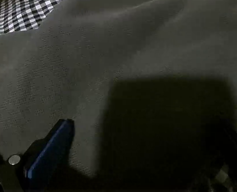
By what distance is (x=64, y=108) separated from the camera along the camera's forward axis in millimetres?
115

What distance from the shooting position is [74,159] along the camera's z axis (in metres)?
0.102

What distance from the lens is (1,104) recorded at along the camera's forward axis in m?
0.112

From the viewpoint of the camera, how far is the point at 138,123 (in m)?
0.107

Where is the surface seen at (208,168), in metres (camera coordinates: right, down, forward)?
(0.053, 0.046, 0.093)

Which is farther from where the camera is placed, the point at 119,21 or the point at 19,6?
the point at 19,6

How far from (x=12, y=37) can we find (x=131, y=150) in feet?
0.515

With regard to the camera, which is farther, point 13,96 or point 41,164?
point 13,96

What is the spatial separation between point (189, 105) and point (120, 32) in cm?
7.1

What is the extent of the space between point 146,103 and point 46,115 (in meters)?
0.067

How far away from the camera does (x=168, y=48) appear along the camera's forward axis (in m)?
0.122

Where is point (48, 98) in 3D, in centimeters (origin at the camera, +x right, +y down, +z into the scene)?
(-4.8, 0.2, 11.5)

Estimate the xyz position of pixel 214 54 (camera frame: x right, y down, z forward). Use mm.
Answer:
(69, -29, 113)

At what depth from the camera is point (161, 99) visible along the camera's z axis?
10.9 centimetres

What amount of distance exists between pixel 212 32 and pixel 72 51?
0.108 meters

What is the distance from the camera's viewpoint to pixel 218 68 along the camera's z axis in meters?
0.109

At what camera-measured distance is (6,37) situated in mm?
153

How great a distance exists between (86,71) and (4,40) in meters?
0.110

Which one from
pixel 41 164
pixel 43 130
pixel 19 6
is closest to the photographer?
pixel 41 164

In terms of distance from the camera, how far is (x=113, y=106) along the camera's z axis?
0.370 feet

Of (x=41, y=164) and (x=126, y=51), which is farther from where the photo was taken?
(x=126, y=51)

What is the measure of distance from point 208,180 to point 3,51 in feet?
0.657

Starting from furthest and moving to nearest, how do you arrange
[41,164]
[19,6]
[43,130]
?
[19,6] > [43,130] > [41,164]
